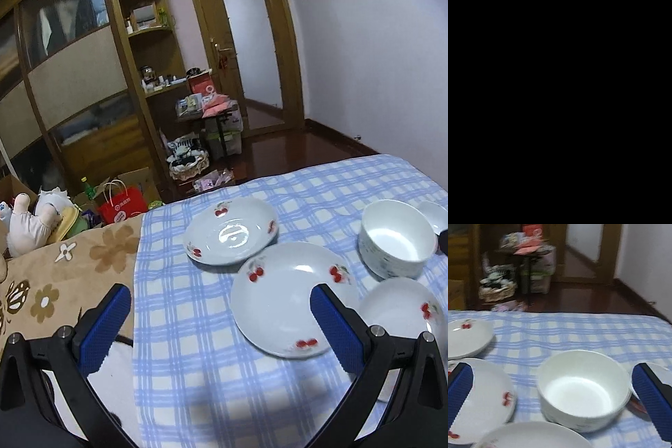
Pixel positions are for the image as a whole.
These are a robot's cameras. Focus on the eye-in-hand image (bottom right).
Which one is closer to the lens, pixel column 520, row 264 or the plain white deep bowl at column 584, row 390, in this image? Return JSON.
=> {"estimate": "plain white deep bowl at column 584, row 390"}
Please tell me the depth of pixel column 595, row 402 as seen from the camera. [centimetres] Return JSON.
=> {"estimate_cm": 32.8}
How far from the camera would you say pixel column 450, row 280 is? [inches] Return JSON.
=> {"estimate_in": 47.0}
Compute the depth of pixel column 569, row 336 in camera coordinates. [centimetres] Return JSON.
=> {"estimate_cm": 49.3}
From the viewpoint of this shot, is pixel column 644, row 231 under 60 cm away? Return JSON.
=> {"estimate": false}
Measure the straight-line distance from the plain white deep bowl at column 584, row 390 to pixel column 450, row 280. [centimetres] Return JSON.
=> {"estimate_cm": 130.5}
